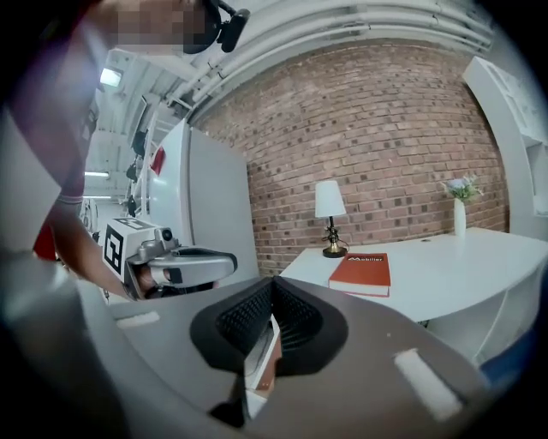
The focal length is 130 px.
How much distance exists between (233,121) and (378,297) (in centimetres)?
165.3

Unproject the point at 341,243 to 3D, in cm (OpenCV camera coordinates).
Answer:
(41.9, 16.1, 75.6)

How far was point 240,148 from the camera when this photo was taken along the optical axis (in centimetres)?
110.0

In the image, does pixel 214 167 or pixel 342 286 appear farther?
pixel 214 167

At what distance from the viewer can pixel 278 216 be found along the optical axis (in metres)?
0.955

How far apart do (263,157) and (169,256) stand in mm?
1008

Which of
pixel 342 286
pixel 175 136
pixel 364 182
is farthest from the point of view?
pixel 364 182

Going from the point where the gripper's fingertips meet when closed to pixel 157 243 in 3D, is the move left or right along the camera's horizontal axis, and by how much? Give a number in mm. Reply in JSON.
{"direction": "left", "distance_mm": 166}

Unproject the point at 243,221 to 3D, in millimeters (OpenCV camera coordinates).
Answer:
(-218, 29, 898)

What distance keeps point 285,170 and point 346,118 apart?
1.855ft

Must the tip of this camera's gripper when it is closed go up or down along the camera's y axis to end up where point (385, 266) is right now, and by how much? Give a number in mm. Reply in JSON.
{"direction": "down", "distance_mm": 102}

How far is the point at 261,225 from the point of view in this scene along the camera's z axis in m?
1.026

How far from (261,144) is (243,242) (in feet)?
2.608

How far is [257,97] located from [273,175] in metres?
0.871

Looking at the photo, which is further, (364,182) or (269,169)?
(269,169)

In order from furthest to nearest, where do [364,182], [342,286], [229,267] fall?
[364,182]
[342,286]
[229,267]

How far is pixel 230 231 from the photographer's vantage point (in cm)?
76.6

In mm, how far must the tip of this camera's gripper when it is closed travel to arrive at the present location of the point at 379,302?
327

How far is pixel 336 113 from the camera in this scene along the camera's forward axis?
0.708 metres

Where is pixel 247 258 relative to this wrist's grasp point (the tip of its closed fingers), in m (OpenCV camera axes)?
(-0.186, 0.235, 0.772)

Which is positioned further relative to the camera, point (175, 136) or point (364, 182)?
point (364, 182)

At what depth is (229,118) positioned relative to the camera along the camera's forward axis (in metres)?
1.165

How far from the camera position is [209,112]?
134.8 centimetres

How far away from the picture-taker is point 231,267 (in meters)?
0.145

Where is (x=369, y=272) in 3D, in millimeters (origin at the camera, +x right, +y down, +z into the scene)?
(283, 163, 319)

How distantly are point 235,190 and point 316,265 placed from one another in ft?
2.191

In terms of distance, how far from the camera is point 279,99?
893mm
